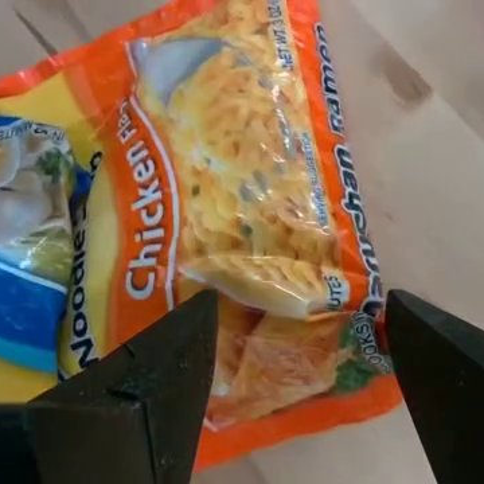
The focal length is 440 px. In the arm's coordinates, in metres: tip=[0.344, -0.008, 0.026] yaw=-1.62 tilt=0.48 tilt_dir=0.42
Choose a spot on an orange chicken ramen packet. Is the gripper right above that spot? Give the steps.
Orange chicken ramen packet: at (245, 230)
Spot straight below the gripper: (314, 317)
Error right in the picture ≈ -0.016 m
Error up in the picture ≈ 0.021 m
Picture right, in the arm's axes = (cos(yaw), sin(yaw)) = (cos(-1.62), sin(-1.62)) = (-0.049, -0.999)
Picture up, in the arm's axes = (-sin(yaw), cos(yaw)) = (0.999, -0.049)
Move = error right × picture right + error up × picture up = -0.016 × (-0.049, -0.999) + 0.021 × (0.999, -0.049) = (0.022, 0.015) m
Goal = tip + move = (0.344, -0.008) + (0.022, 0.015) = (0.366, 0.007) m
Length of the move = √(0.022² + 0.015²) = 0.027 m
Lined up (within 0.02 m)? 0.027 ≥ 0.02, so no
